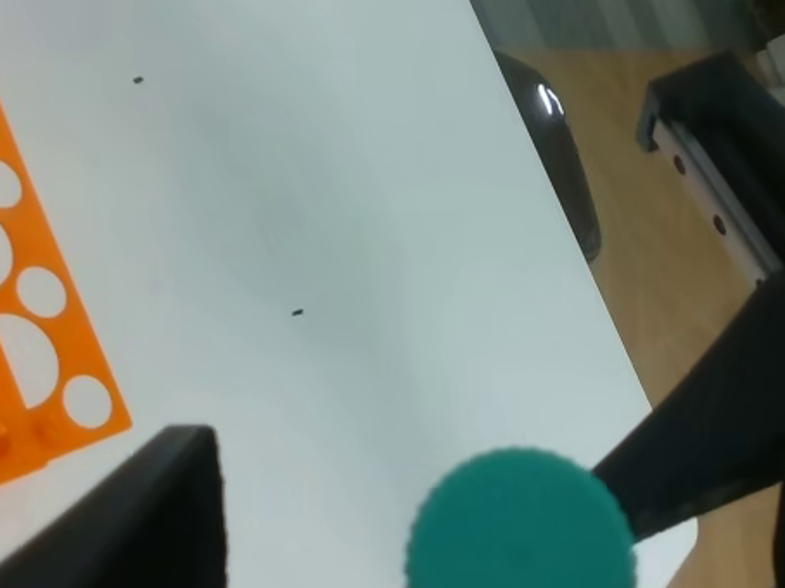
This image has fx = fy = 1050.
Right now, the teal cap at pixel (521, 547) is 26 millimeters from the gripper tips.
